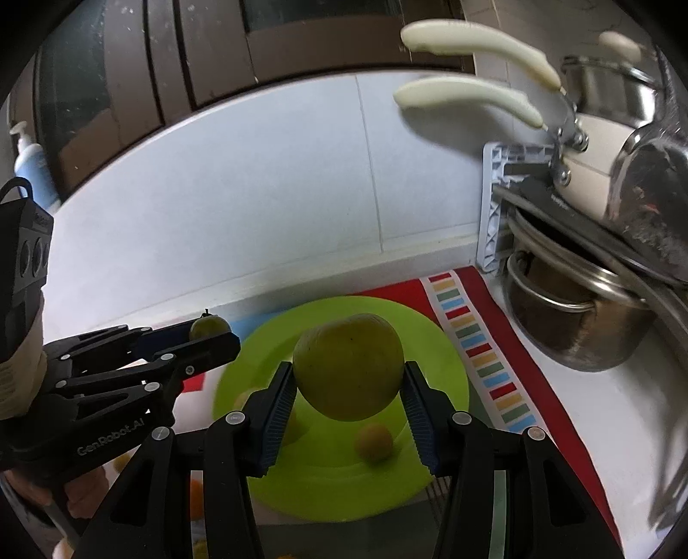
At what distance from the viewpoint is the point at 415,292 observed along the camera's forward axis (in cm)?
28.8

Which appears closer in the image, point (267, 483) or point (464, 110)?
point (267, 483)

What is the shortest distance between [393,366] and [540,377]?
0.19m

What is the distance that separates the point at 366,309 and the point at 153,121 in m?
0.35

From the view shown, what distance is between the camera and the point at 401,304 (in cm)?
26.8

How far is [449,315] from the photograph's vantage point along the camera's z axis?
26.4cm

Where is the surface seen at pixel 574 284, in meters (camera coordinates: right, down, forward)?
(0.170, -0.009, 0.144)

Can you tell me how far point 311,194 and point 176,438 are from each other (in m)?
0.24

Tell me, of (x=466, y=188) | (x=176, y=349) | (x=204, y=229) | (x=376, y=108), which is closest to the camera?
(x=176, y=349)

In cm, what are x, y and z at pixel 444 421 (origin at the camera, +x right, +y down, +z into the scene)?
(3.0, 3.9, 7.2)

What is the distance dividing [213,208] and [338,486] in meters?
0.27

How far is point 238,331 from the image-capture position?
0.29m

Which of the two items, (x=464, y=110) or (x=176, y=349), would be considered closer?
(x=176, y=349)

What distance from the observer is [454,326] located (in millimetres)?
254

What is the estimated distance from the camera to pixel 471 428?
65 millimetres

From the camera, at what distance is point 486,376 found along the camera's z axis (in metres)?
0.21

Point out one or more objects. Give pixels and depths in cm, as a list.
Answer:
- large green apple (348, 370): 9.5 cm
- plate (439, 357): 21.4 cm
- tomato (207, 326): 14.8 cm
- small brown fruit (373, 443): 15.7 cm

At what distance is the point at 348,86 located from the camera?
0.19m
